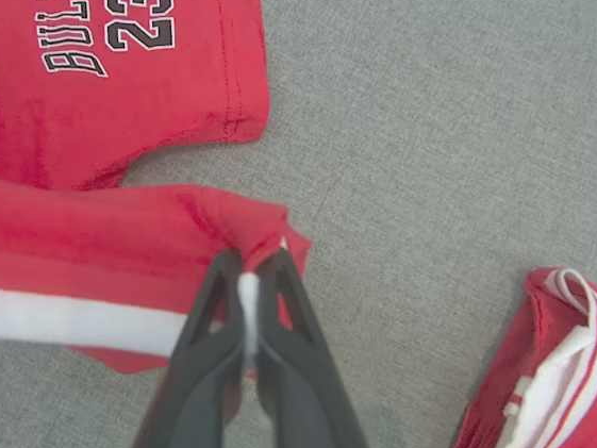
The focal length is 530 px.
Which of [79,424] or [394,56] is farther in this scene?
[394,56]

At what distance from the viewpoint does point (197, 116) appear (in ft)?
0.758

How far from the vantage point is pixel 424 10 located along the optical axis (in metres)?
0.278

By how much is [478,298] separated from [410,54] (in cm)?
12.3

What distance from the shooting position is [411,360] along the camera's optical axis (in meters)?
0.239

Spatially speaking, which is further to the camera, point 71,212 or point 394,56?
point 394,56

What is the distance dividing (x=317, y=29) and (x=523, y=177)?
0.406 feet

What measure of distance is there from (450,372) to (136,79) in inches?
7.54

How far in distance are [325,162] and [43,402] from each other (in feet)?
0.535

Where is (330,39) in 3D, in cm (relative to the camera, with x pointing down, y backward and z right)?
(-9.2, -26.4, 1.5)

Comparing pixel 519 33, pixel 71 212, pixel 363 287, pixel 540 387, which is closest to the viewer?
pixel 71 212

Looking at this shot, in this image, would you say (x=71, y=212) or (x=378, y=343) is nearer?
(x=71, y=212)

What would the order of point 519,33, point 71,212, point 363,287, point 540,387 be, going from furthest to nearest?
point 519,33
point 363,287
point 540,387
point 71,212

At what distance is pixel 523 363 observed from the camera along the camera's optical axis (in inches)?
8.59

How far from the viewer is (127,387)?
21.8 centimetres

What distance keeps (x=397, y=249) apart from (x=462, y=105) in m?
0.082

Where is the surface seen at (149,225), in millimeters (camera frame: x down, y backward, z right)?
(0, -123, -36)

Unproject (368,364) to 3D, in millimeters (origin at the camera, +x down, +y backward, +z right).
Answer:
(61, -235, 30)

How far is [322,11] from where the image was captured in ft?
0.874

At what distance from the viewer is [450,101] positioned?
10.55 inches

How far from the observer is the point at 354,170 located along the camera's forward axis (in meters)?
0.251

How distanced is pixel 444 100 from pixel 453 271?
0.085 metres

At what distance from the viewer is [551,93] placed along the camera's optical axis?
28.0 centimetres
